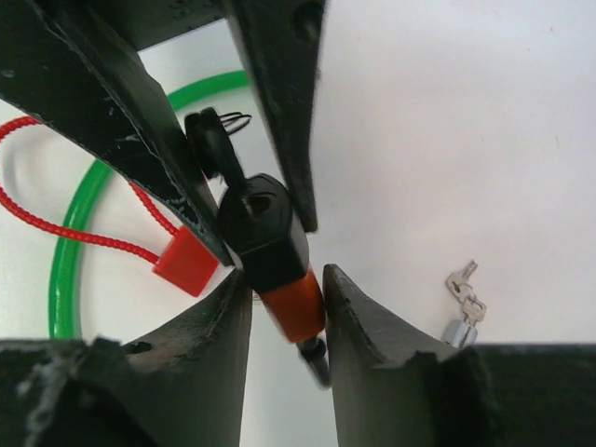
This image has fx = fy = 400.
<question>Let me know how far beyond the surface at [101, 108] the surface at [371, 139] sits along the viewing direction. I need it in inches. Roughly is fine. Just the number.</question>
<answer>10</answer>
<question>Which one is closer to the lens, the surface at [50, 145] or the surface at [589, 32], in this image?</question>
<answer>surface at [50, 145]</answer>
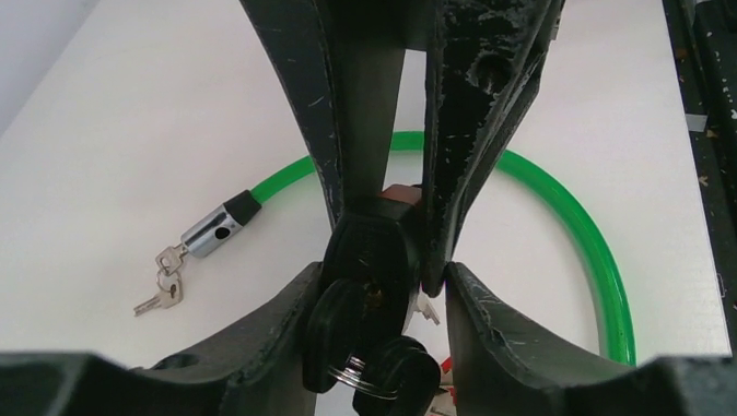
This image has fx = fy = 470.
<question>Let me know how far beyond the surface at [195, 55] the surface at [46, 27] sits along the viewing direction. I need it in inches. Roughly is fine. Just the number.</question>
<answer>6</answer>
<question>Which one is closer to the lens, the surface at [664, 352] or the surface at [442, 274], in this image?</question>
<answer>surface at [442, 274]</answer>
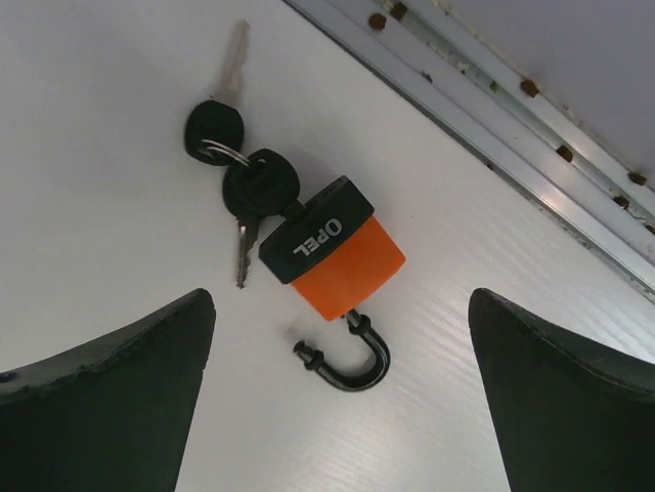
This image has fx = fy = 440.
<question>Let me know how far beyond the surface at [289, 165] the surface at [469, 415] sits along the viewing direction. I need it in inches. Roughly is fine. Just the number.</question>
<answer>2</answer>
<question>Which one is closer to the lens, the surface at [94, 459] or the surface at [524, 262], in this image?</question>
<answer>surface at [94, 459]</answer>
